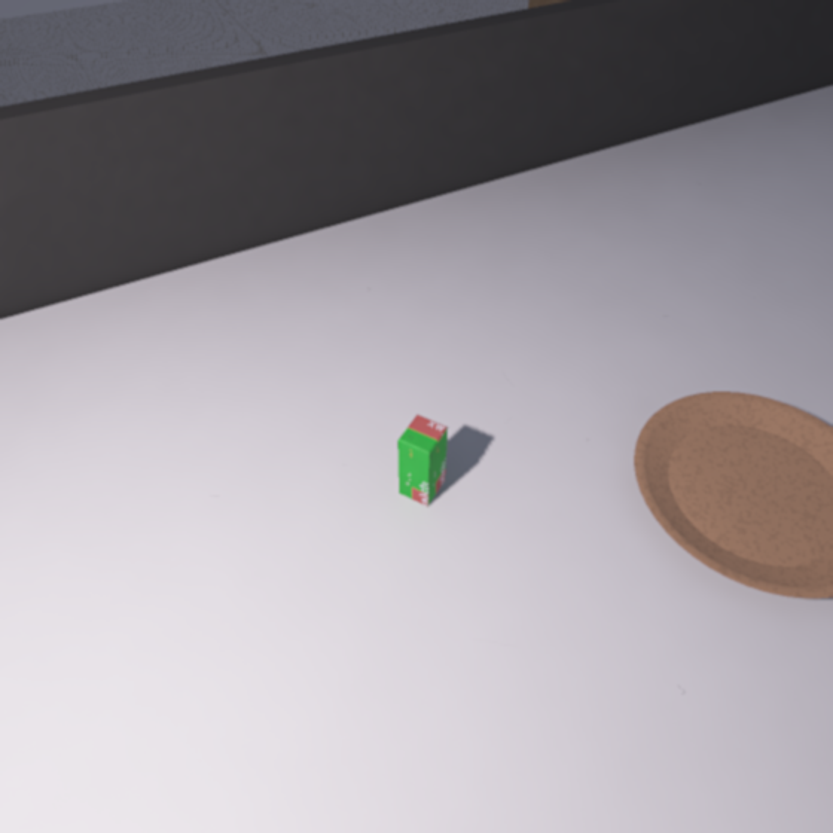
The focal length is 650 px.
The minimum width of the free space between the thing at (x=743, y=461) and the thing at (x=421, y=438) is 11 cm.
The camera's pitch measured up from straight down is 41°.
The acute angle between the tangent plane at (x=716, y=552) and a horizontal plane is 23°.
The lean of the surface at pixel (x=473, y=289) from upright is 90°.
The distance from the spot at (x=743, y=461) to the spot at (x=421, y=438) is 20 cm.
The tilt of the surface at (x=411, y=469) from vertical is 0°.
